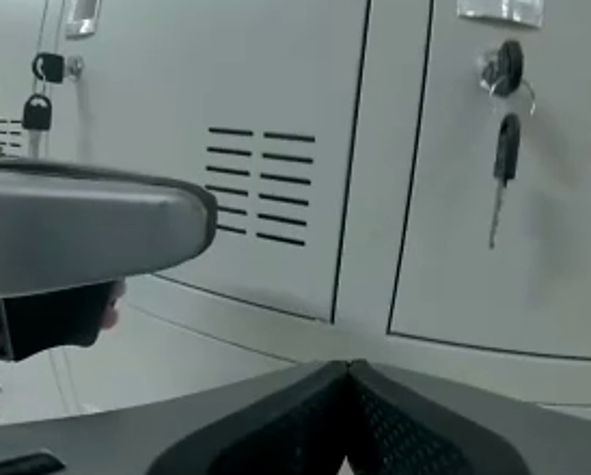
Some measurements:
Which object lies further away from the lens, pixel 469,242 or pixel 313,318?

pixel 313,318

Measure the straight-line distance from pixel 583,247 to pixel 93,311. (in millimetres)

227 millimeters

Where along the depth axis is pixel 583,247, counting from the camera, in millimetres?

122 millimeters

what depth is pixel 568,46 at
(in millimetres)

102 millimeters

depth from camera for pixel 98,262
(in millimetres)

93 millimeters

